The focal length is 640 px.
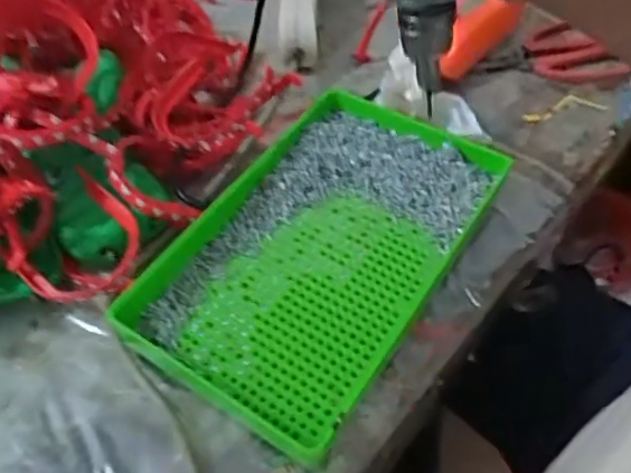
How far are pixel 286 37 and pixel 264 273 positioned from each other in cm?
29.8

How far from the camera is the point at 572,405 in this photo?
537mm

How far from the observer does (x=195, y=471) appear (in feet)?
1.139

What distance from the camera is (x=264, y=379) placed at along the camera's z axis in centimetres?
37.6

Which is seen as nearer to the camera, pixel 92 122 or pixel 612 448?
pixel 612 448

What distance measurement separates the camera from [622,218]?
100.5 cm

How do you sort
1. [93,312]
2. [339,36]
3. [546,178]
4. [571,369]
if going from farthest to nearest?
[339,36] → [571,369] → [546,178] → [93,312]

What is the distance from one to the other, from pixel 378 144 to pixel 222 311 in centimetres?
17.3

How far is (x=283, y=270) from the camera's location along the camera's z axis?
0.427 m

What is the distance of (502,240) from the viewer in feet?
1.465

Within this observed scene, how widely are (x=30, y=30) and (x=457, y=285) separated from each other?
37.5 cm

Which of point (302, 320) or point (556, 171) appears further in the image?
point (556, 171)

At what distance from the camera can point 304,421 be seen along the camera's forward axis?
360mm

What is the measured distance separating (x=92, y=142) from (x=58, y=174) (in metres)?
0.044

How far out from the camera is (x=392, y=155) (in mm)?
469

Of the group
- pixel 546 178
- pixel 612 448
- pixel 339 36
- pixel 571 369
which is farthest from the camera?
pixel 339 36

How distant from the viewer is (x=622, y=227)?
1.008 meters

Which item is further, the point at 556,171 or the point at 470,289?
the point at 556,171

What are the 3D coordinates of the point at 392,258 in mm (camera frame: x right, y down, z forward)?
(51, 15, 428)

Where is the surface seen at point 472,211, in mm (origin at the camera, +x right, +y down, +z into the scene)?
(104, -16, 431)

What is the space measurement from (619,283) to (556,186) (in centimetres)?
59.5

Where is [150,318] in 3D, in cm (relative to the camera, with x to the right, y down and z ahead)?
(-10.2, 5.1, 39.4)

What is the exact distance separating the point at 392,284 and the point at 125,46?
33.5 centimetres
